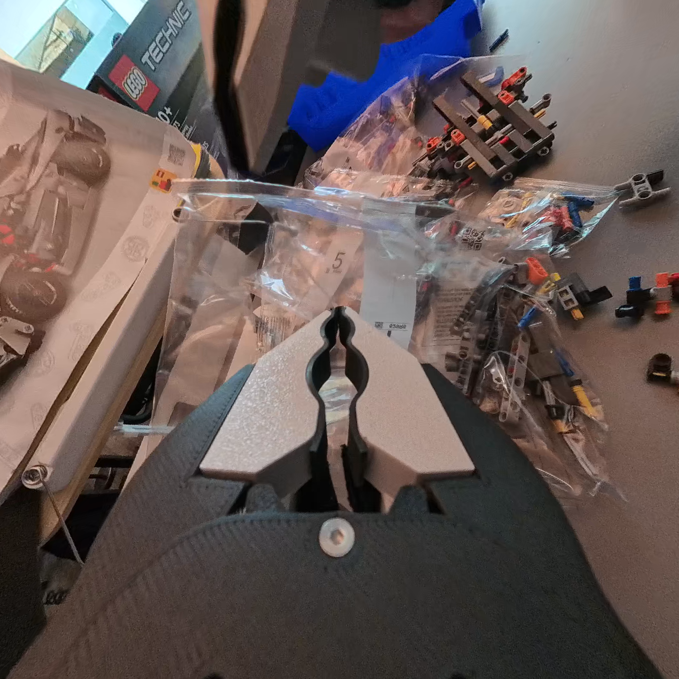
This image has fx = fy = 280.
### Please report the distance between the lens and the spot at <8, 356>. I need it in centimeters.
Roughly 17.6 cm.

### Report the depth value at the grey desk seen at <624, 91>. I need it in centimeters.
Roughly 23.8 cm.

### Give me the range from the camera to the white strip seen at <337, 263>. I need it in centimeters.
Roughly 17.5 cm.

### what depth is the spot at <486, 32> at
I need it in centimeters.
Roughly 37.2 cm.

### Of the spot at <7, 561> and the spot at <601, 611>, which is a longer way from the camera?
The spot at <7, 561>.

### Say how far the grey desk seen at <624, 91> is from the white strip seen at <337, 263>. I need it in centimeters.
Roughly 29.5 cm.

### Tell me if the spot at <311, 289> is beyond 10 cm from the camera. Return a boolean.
True

